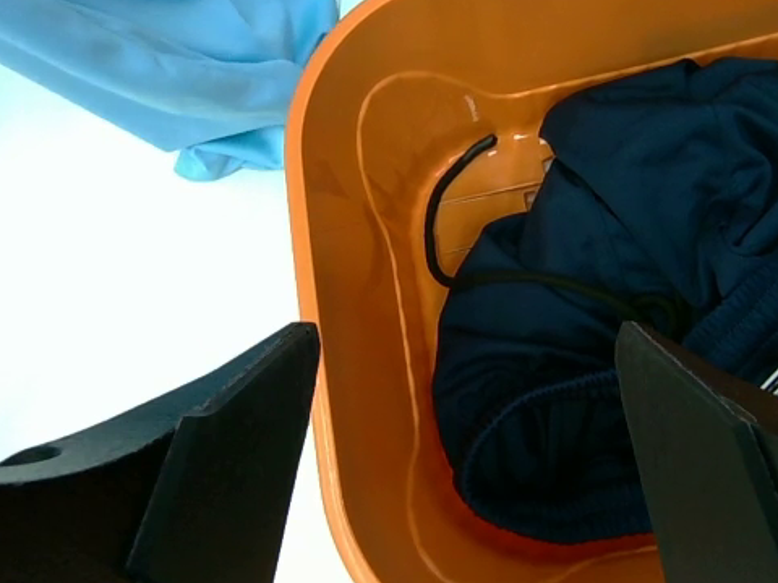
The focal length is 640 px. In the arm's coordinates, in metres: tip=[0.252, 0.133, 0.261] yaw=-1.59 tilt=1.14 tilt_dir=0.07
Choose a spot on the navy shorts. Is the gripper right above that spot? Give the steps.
Navy shorts: at (676, 217)
Spot straight below the gripper: (532, 379)
Gap right in the picture ≈ 0.073 m
Gap up in the picture ≈ 0.076 m
Picture right, in the arm's axes = (cos(yaw), sin(yaw)) = (cos(-1.59), sin(-1.59)) = (-0.019, -1.000)
Picture up, in the arm's axes = (-sin(yaw), cos(yaw)) = (1.000, -0.019)
Move = gap right × picture right + gap up × picture up = 0.073 × (-0.019, -1.000) + 0.076 × (1.000, -0.019) = (0.075, -0.074) m
Target = tip + move = (0.252, 0.133) + (0.075, -0.074) = (0.327, 0.059) m
Length of the move = √(0.075² + (-0.074)²) = 0.105 m
Lined up (within 0.02 m)? 0.105 ≥ 0.02, so no
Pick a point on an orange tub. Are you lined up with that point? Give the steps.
Orange tub: at (337, 183)
Spot straight below the gripper: (532, 379)
Gap right in the picture ≈ -0.082 m
Gap up in the picture ≈ 0.086 m
Picture right, in the arm's axes = (cos(yaw), sin(yaw)) = (cos(-1.59), sin(-1.59)) = (-0.019, -1.000)
Picture up, in the arm's axes = (-sin(yaw), cos(yaw)) = (1.000, -0.019)
Move = gap right × picture right + gap up × picture up = -0.082 × (-0.019, -1.000) + 0.086 × (1.000, -0.019) = (0.088, 0.080) m
Target = tip + move = (0.252, 0.133) + (0.088, 0.080) = (0.340, 0.213) m
Length of the move = √(0.088² + 0.080²) = 0.119 m
Lined up (within 0.02 m)? 0.119 ≥ 0.02, so no
